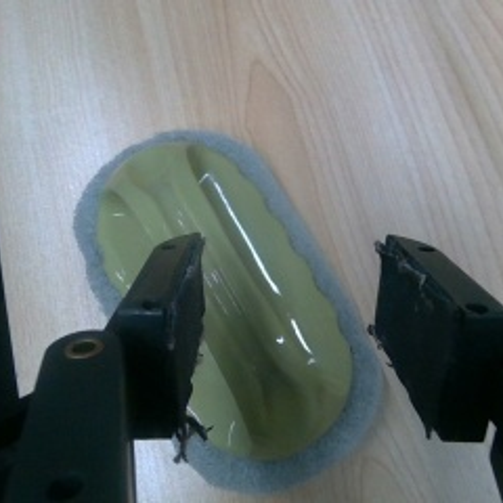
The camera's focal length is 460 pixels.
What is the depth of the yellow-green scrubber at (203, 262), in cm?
15.5
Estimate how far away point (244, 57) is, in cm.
20.9
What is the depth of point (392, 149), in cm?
19.9
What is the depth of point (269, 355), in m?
0.149
